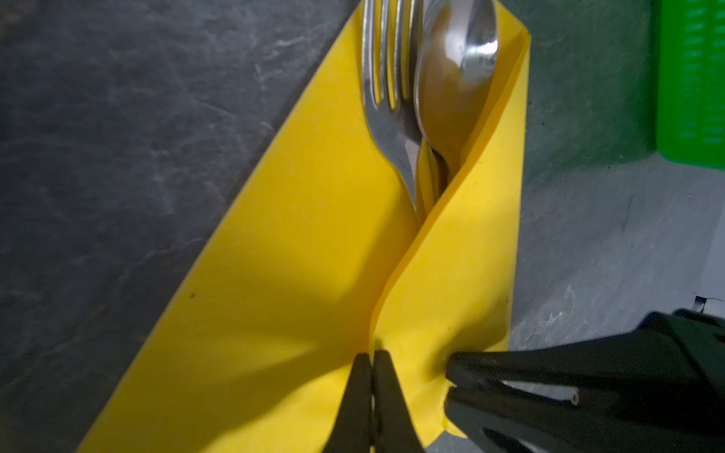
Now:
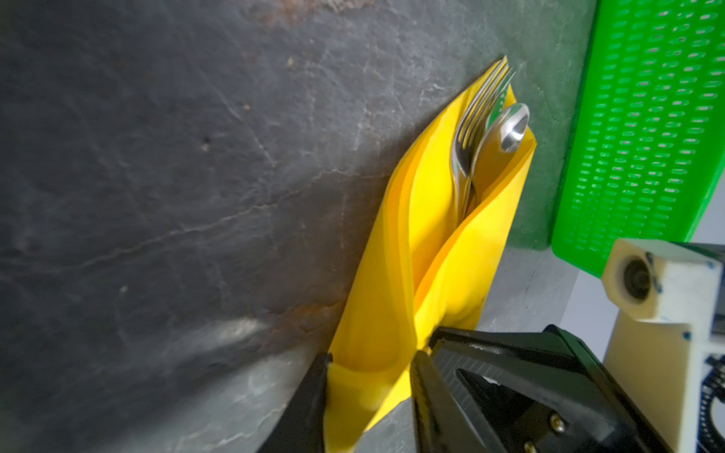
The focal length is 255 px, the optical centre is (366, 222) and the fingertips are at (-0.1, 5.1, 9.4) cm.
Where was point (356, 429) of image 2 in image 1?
out of view
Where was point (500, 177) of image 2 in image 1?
[482, 120]
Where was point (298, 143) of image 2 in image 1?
[62, 254]
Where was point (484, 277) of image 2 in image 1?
[497, 268]
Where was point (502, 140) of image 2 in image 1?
[459, 69]
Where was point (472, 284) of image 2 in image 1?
[479, 286]
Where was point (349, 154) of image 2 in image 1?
[163, 222]
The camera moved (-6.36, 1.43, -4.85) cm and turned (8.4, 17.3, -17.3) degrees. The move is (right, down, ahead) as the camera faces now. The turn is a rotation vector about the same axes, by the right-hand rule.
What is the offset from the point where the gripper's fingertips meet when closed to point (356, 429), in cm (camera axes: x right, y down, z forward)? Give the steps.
In image 1: out of view, so can't triangulate
Depth by eye ≈ 8.1 cm
Right of the camera ≈ -0.3 cm
Down from the camera ≈ 6.2 cm
Offset = (right, down, depth) - fingertips = (-0.3, 6.2, 8.1) - (-0.1, 5.1, 9.4) = (-0.2, 1.1, -1.3) cm
Between the fingers? yes
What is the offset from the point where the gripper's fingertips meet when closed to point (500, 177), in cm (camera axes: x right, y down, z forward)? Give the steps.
In image 1: (482, 120)
Lens distortion: small
Without the rotation = (482, 120) rotated by (-8.4, -17.3, 17.3) degrees = (413, 191)
Shift in x = 413 - 500 = -87 px
Pixels from centre = 413 - 366 = 47 px
Depth = (focal length × move right - pixels from centre × move ahead) / shift = (255 × (-6.36) - 47 × (-4.85)) / (-87) = (-1621.8 - (-227.95)) / (-87) = -1393.85 / (-87) = 16.0 cm
Right of the camera ≈ 8.4 cm
Down from the camera ≈ -2.6 cm
Offset = (right, down, depth) - fingertips = (8.4, -2.6, 16.0) - (-0.1, 5.1, 9.4) = (8.5, -7.7, 6.6) cm
Between the fingers? no
